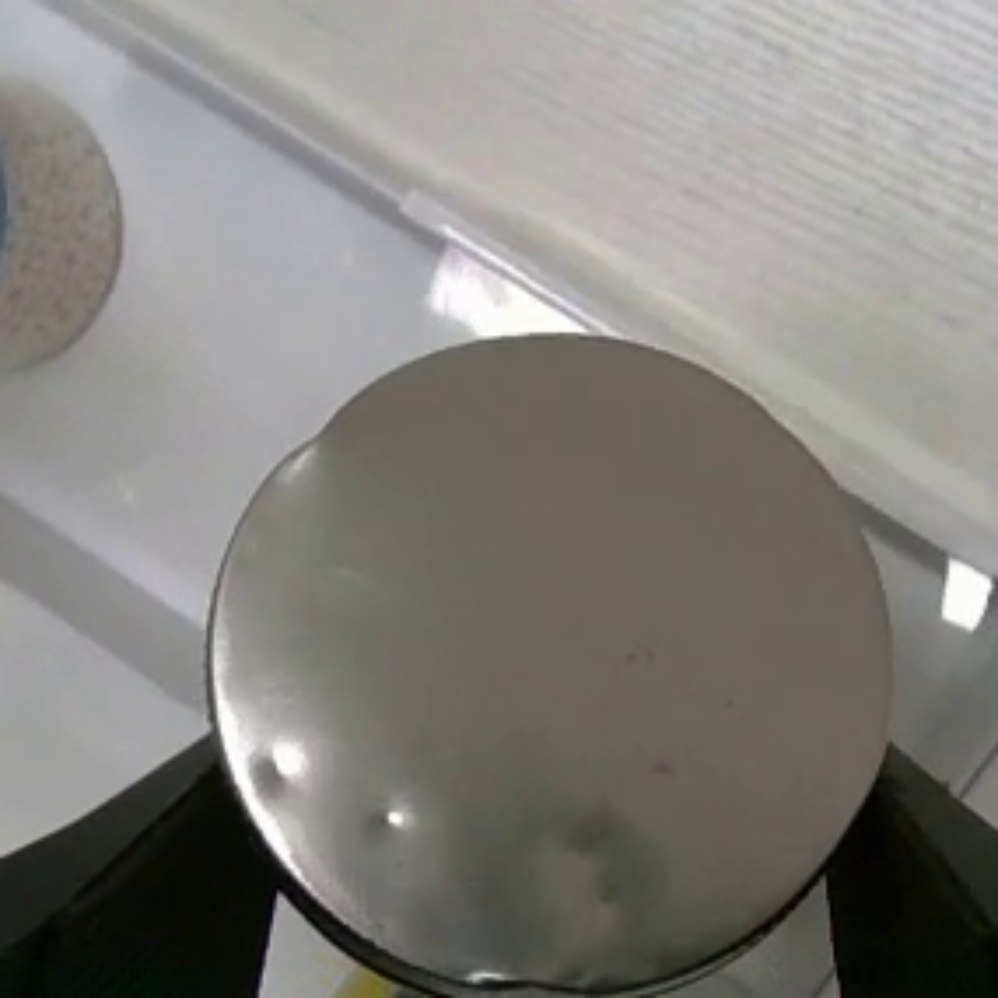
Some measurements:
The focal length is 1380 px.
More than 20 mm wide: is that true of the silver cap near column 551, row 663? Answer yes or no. Yes.
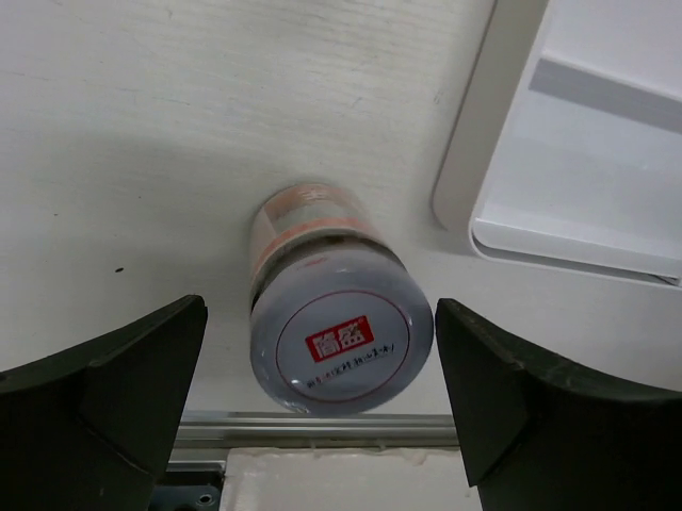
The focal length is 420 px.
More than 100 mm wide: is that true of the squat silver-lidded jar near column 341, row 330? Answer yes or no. No.
